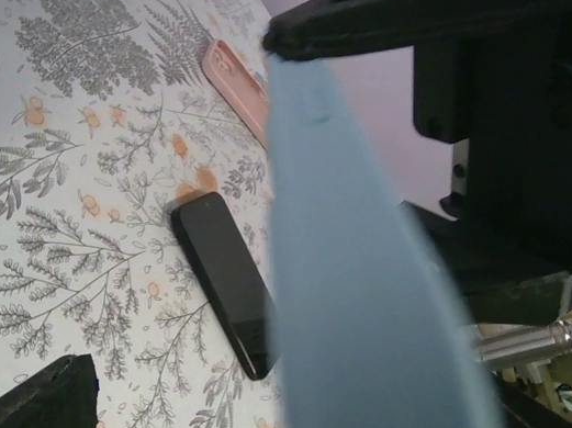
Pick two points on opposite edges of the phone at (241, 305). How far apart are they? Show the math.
Physical size: about 14.5 cm
Edges: (191, 201), (270, 365)
Apparent size = sqrt((270 - 191)^2 + (365 - 201)^2) = 182 px
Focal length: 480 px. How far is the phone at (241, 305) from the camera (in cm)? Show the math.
Depth = focal length * physical size / apparent size = 480 * 14.5 / 182 = 38.2 cm
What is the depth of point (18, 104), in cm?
28.1
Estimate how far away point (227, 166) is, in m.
0.464
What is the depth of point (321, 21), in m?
0.102
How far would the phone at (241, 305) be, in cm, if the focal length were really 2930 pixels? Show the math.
Depth = focal length * physical size / apparent size = 2930 * 14.5 / 182 = 233.4 cm
